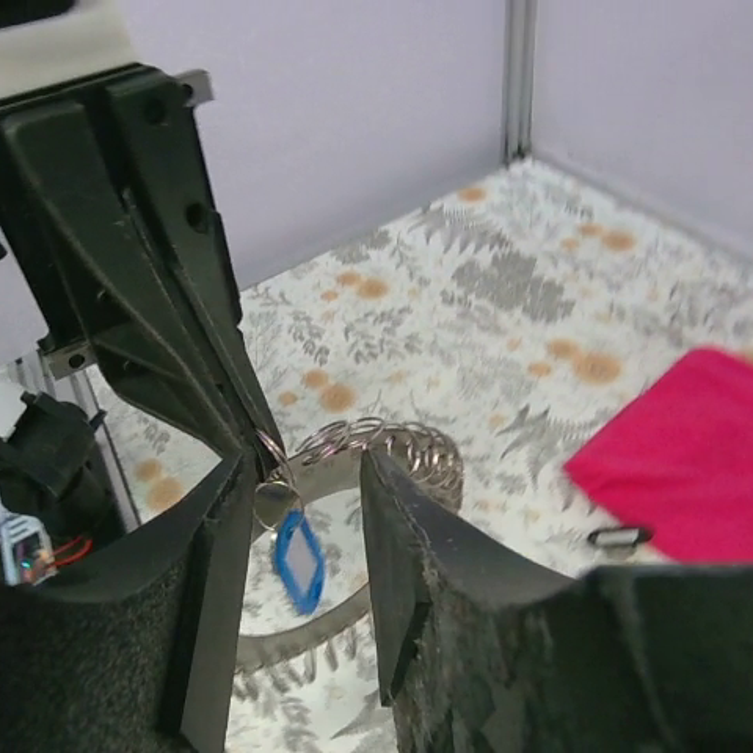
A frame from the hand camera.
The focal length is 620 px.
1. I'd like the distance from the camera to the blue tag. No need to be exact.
202 mm
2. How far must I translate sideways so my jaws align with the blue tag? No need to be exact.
Left by 4 mm
